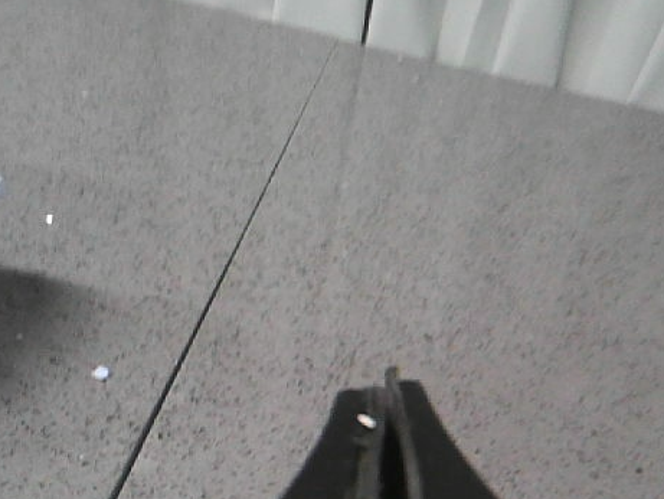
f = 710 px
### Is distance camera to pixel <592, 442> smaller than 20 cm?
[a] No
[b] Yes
a

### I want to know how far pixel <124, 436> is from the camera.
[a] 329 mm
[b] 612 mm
a

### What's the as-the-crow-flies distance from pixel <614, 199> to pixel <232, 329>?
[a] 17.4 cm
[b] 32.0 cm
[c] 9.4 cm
b

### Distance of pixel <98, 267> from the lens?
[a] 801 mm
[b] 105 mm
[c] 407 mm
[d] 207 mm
c

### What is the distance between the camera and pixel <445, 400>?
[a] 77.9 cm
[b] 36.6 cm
b

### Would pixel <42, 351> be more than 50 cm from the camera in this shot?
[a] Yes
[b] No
b

